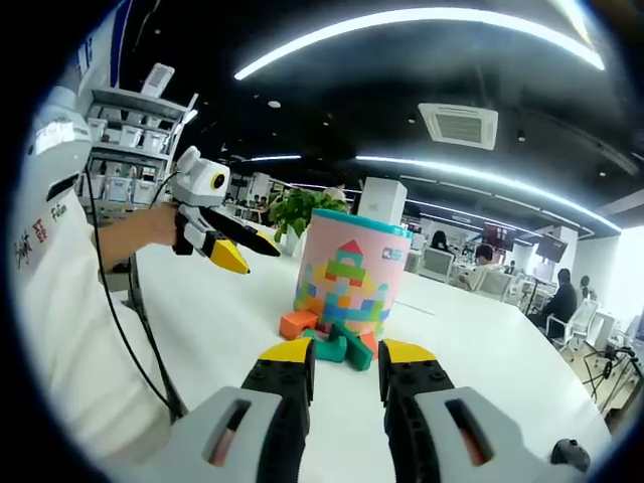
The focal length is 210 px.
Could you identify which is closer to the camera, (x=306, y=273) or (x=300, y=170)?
(x=306, y=273)

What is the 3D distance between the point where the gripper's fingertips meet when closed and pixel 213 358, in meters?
0.19

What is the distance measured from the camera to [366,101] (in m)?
2.45

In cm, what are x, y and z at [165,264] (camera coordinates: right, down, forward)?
(-43.3, 4.8, 39.5)

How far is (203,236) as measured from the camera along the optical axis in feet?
0.71

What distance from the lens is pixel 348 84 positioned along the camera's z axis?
215.1 cm

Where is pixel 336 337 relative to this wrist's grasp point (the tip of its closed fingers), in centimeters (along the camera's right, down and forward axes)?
(-1.4, 8.7, 17.5)

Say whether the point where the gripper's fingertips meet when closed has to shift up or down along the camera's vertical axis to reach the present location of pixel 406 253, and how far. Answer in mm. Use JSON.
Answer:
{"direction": "up", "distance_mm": 41}

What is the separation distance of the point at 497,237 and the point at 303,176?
4841mm

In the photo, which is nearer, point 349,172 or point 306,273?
point 306,273

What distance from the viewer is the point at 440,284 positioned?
1.01 m

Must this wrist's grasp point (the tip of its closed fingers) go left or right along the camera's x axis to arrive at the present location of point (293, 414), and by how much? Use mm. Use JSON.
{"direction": "left", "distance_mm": 26}

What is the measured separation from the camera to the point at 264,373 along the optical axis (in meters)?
0.07

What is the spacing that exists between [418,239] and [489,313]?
5.07 metres

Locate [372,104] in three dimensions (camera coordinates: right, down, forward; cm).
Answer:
(48.6, -200.4, 248.6)

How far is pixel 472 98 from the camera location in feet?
5.27

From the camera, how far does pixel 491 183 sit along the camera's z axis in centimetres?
368.5

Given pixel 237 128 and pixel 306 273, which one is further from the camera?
pixel 237 128

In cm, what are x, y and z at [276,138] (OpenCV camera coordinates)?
(-148.1, -253.8, 440.0)

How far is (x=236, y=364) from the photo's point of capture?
0.20 m

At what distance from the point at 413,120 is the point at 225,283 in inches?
123.57

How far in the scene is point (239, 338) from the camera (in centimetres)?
25.4

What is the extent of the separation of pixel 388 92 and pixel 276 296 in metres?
2.77

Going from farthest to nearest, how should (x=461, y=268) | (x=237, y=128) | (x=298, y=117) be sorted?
(x=237, y=128)
(x=298, y=117)
(x=461, y=268)

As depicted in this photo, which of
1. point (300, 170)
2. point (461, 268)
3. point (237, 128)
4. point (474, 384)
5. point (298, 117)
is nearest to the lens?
point (474, 384)

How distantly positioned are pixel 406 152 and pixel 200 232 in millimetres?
4199

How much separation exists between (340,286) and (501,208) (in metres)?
6.41
